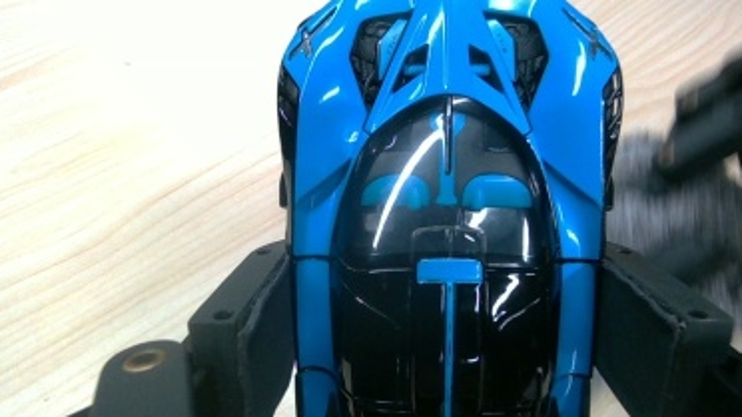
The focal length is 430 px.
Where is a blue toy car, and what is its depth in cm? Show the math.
Location: (451, 98)
Endpoints: (286, 238), (603, 238)
Span in pixels = 603 - 286 = 317 px
Real span ≈ 5.7 cm
Depth = focal length * real span / span in pixels = 430 * 5.7 / 317 = 7.7 cm
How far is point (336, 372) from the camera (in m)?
0.077
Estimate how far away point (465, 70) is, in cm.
7.6
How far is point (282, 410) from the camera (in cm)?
18.2
